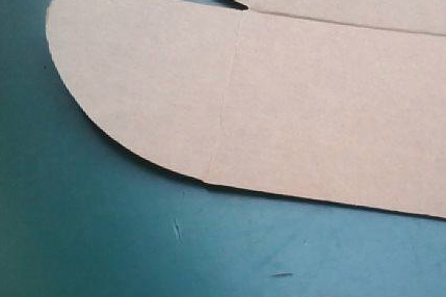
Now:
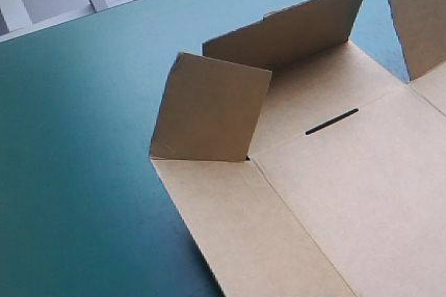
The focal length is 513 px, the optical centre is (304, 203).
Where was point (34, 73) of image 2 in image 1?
out of view
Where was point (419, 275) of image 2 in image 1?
[391, 24]
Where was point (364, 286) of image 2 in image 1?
[311, 35]
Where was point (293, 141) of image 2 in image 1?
out of view
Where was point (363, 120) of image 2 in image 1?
out of view
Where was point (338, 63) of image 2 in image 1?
out of view
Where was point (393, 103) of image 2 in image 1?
out of view
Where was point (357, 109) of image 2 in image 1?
out of view
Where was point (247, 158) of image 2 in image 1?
out of view
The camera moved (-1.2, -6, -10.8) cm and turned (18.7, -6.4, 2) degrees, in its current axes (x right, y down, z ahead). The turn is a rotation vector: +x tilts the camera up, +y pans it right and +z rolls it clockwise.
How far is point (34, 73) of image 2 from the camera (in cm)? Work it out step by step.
In image 1: out of view, so can't triangulate
Estimated depth ≈ 60.7 cm
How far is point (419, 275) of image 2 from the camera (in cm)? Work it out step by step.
In image 1: (391, 24)
Lens distortion: small
Without the rotation = (391, 24) rotated by (-18.7, 6.4, -2) degrees = (442, 192)
Disparity in y = 192 - 275 = -83 px
Pixels from centre = 192 - 203 = -11 px
Depth = (focal length * move down - pixels from centre * move ahead) / disparity = (513 * (-6) - (-11) * (-10.8)) / (-83) = (-3078 - 118.8) / (-83) = -3196.8 / (-83) = 38.5 cm
